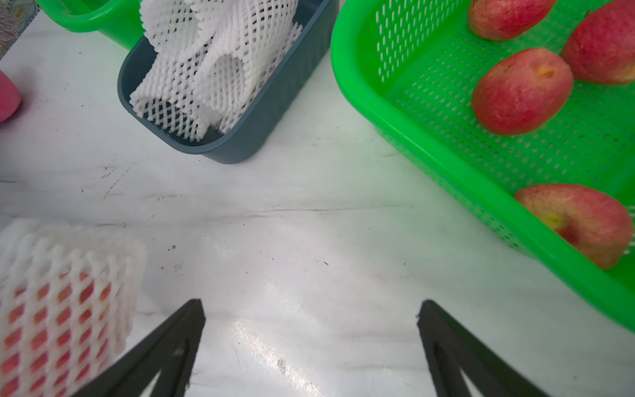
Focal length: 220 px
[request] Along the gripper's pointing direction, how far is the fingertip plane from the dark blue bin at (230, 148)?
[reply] 5.3 inches
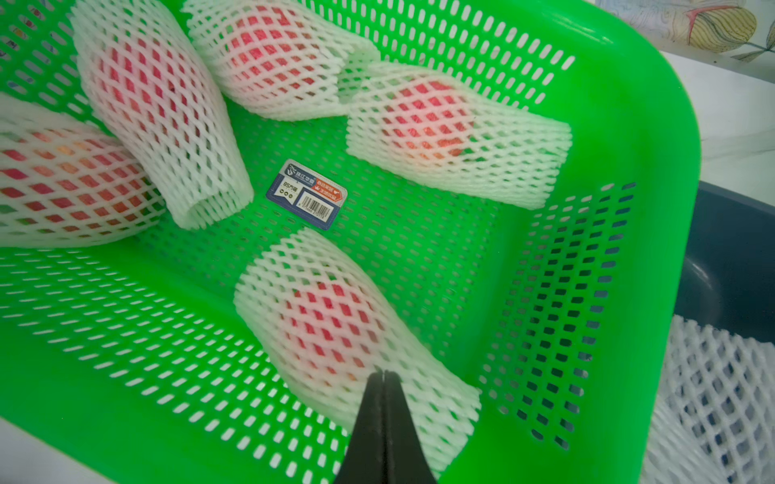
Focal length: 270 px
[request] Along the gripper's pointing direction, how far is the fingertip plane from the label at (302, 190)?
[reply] 5.3 inches
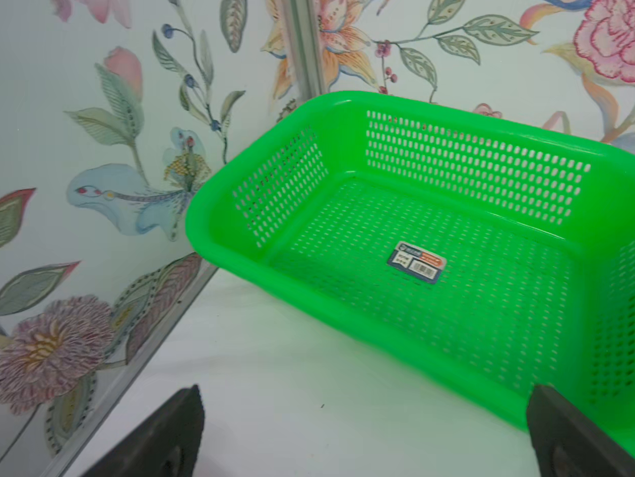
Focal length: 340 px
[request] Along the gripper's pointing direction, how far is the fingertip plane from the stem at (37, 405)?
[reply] 4.8 inches
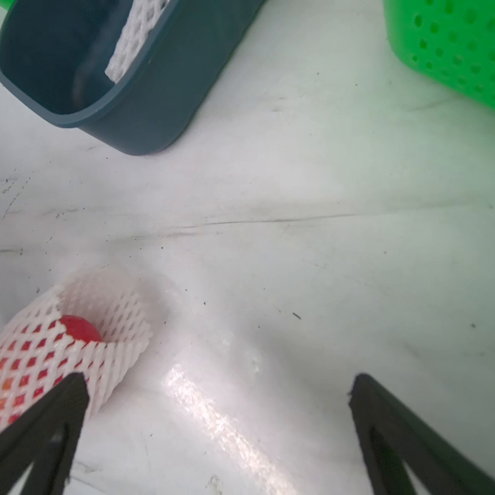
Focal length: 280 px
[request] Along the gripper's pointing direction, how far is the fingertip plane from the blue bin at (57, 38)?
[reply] 8.4 inches
